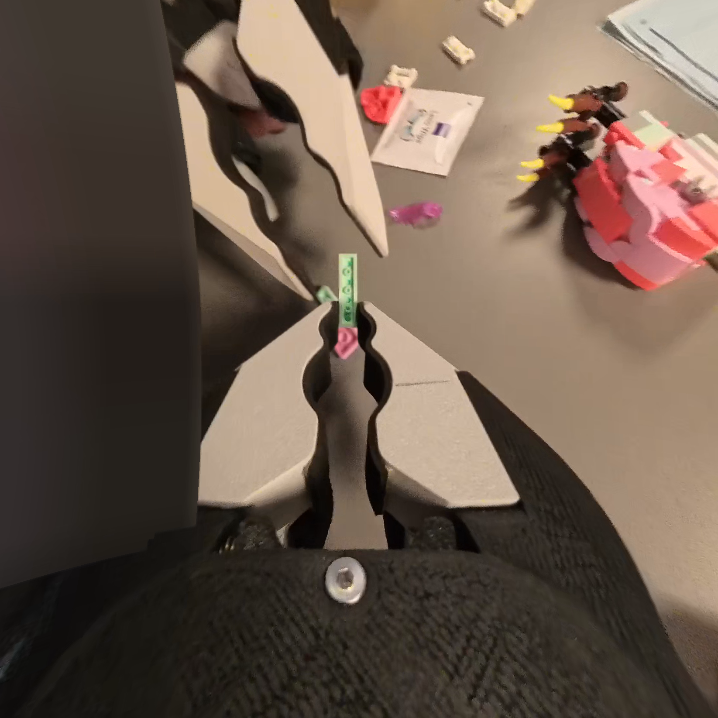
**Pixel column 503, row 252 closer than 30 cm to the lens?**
Yes.

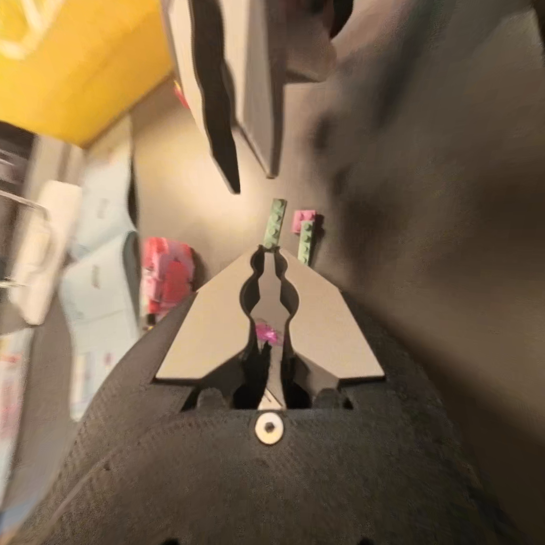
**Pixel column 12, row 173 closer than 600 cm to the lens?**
Yes.

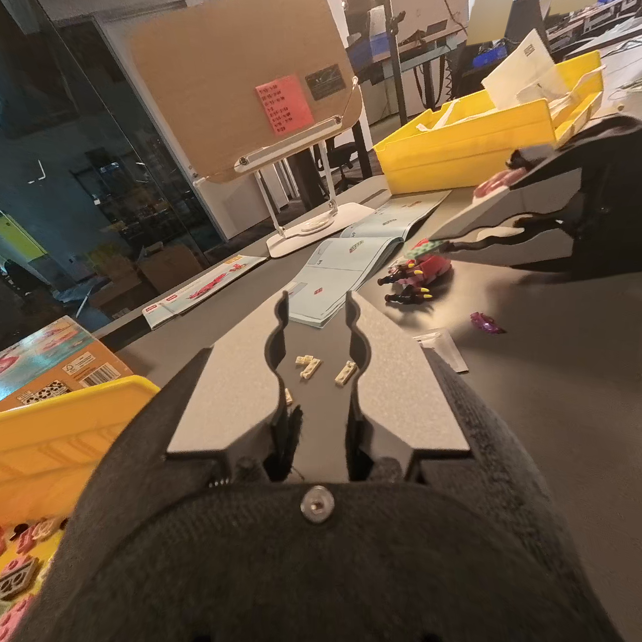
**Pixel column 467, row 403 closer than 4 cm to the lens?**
No.

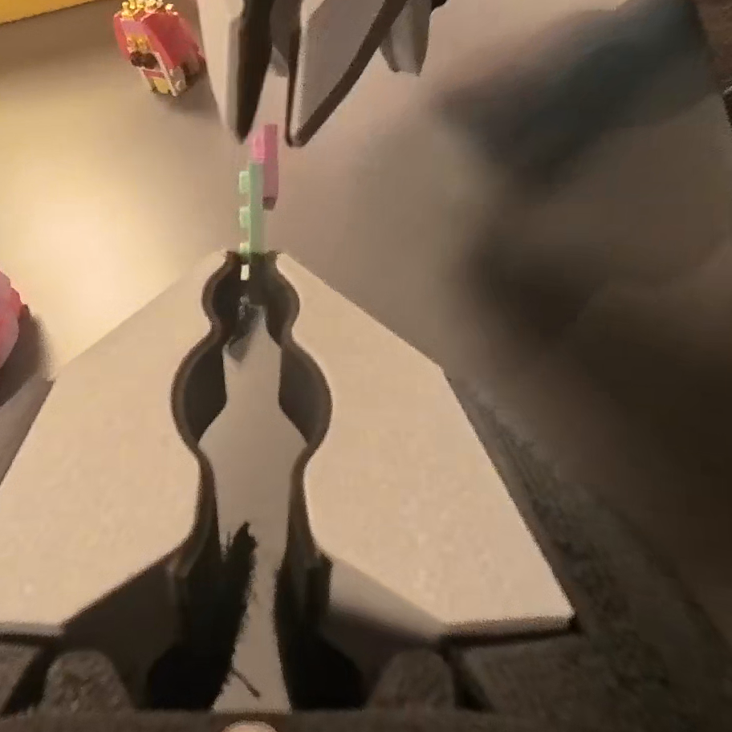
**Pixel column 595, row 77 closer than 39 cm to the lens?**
Yes.

